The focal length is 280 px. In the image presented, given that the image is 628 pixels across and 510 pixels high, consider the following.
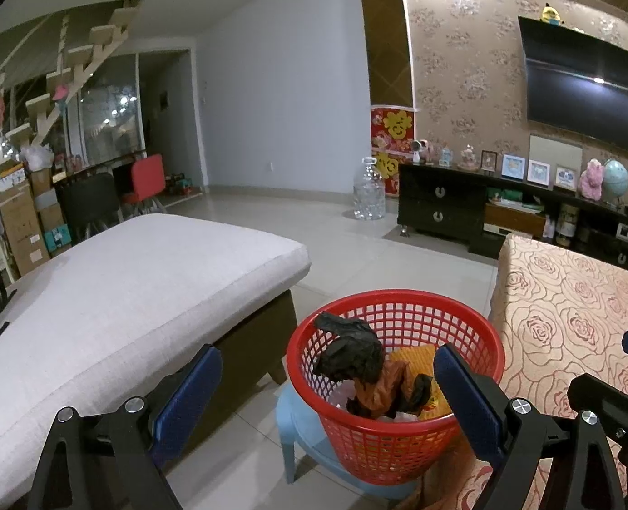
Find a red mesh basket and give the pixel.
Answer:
(417, 316)

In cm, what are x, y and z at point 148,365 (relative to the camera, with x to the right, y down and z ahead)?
(-23.7, 15.2, 32.7)

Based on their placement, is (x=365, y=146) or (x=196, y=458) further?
(x=365, y=146)

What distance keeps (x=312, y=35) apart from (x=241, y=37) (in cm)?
98.6

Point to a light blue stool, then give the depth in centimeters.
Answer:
[299, 429], 34.4 centimeters

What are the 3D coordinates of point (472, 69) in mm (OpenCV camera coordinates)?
(985, -1212, 1288)

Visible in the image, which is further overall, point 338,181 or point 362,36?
point 338,181

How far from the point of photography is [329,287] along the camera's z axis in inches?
47.69

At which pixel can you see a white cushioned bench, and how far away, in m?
(99, 298), 0.411 m

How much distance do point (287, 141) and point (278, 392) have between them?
228.1 cm

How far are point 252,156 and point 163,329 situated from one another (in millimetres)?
2769

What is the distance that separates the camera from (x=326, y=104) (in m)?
2.066

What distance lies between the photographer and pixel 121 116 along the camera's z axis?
7.972 ft

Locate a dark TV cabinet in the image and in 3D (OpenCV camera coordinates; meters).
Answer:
(462, 207), at (0.787, -0.265, 1.334)

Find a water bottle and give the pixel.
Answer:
(369,195)

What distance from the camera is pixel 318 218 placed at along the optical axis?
6.762 ft

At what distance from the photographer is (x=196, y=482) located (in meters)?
0.455

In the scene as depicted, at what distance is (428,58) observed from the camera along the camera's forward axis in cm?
142.7

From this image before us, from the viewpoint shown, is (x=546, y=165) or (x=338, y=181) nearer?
(x=546, y=165)

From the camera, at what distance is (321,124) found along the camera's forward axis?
2.181 meters

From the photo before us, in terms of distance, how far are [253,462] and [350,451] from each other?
1.510 feet

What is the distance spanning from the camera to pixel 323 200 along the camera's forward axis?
2460 mm
